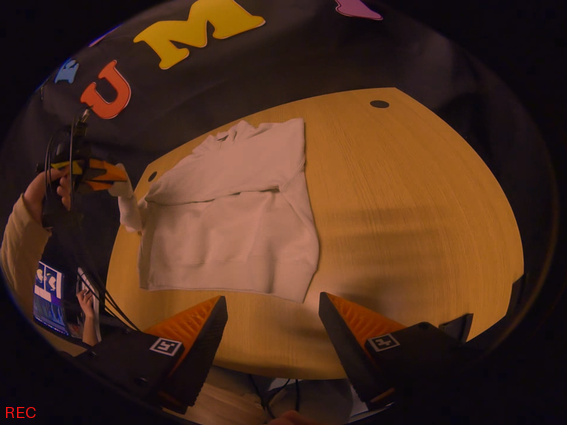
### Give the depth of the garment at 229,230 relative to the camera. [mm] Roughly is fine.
around 320 mm

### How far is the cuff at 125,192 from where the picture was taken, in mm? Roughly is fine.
around 286 mm

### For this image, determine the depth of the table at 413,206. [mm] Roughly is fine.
around 236 mm

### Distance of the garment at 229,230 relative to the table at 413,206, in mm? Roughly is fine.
around 303 mm

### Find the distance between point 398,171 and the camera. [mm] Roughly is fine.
around 274 mm

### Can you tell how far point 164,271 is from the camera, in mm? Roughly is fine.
around 331 mm

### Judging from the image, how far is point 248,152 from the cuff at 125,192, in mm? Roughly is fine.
around 302 mm

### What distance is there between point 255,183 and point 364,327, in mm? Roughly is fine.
around 304 mm

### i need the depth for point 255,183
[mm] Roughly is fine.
around 338 mm

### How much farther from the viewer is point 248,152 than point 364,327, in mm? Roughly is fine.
around 345 mm

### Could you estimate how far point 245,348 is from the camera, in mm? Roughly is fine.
around 210 mm

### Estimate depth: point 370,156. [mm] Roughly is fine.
around 310 mm

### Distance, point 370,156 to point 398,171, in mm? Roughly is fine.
around 63 mm

